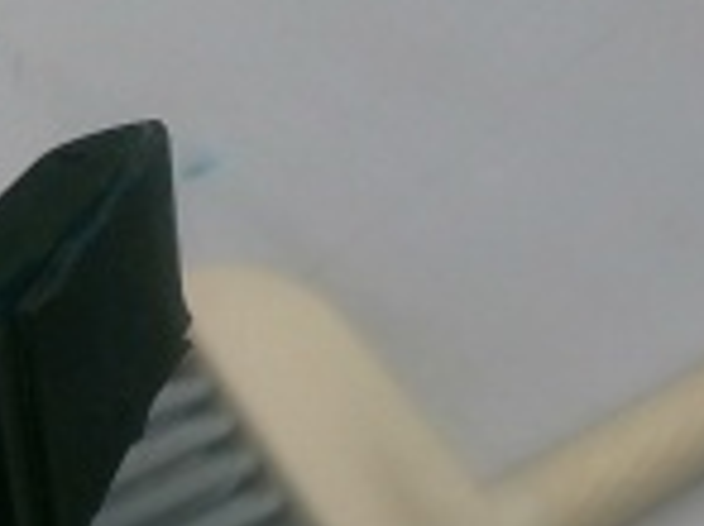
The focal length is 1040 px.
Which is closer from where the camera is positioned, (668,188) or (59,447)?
(59,447)

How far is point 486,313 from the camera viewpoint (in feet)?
0.869

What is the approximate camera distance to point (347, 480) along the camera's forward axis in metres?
0.209

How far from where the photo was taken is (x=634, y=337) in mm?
268

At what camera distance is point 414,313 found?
0.854 ft

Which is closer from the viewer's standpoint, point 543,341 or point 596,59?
point 543,341

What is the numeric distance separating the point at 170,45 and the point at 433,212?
9.9cm

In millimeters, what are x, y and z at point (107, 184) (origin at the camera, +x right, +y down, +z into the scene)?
(-20, -7, 86)

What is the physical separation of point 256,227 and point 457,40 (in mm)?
120

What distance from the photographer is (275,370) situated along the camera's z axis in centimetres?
22.5

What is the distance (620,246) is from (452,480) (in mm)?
107

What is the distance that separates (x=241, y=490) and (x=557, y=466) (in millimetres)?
68

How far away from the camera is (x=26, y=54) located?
0.989ft

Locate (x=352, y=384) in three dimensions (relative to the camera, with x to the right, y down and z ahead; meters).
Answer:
(0.001, 0.026, 0.227)

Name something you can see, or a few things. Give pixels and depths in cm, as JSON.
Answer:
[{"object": "brush", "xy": [356, 494], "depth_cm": 20.7}]

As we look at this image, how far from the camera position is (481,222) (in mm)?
289

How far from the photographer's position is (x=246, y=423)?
0.708 feet

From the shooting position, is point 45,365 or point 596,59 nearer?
point 45,365
